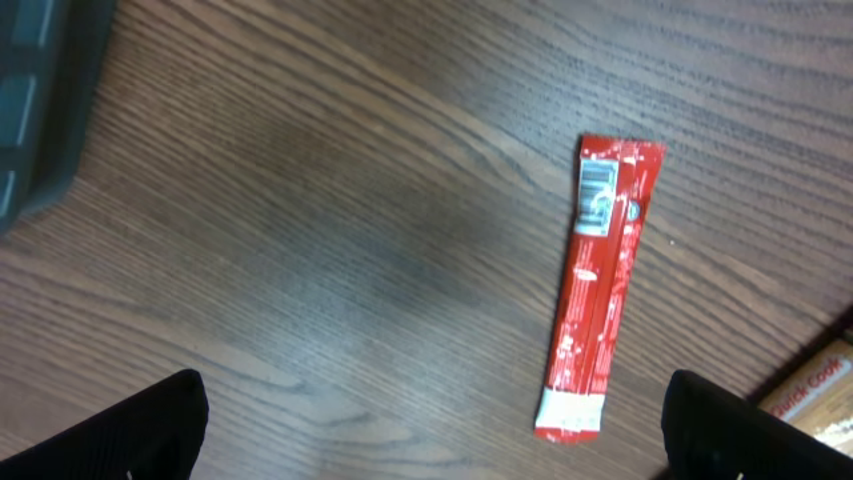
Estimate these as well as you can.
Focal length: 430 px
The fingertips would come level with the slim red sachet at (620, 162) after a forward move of 113 mm.
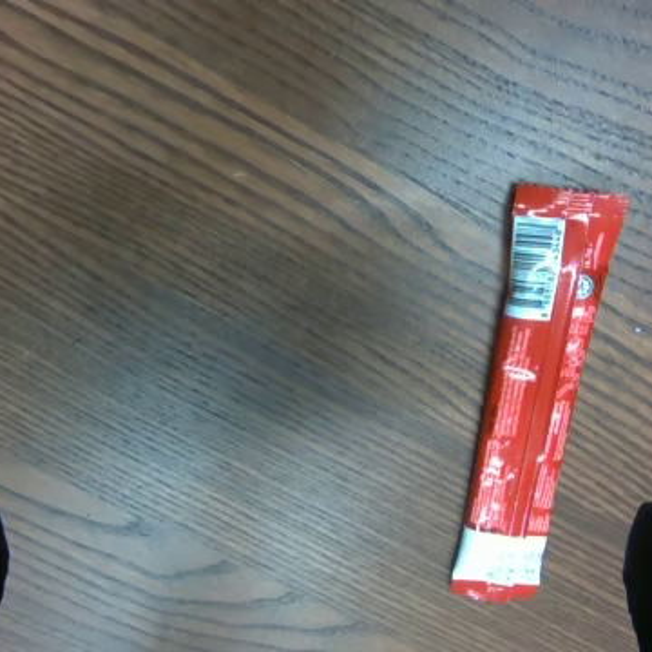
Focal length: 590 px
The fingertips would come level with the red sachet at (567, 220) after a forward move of 113 mm.
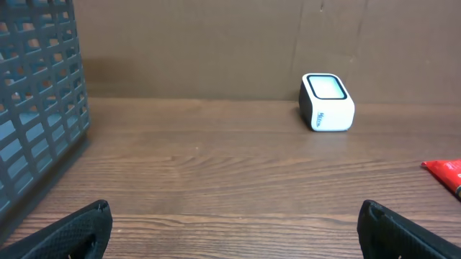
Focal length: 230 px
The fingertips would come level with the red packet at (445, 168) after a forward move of 223 mm.
